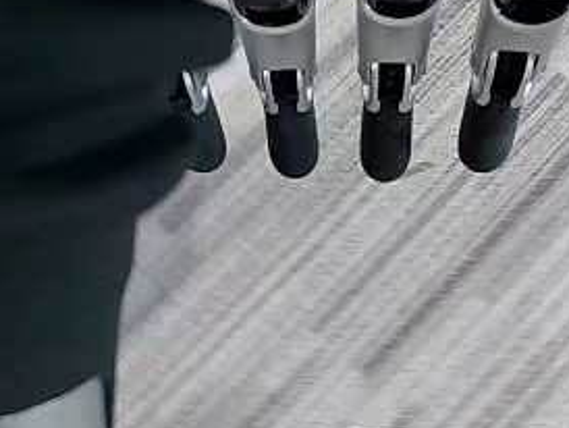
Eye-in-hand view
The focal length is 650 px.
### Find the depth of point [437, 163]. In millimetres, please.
650

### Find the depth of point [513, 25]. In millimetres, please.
134

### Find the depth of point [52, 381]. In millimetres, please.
63

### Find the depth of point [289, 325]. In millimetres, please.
598

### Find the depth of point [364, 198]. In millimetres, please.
647

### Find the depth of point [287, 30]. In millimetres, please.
154

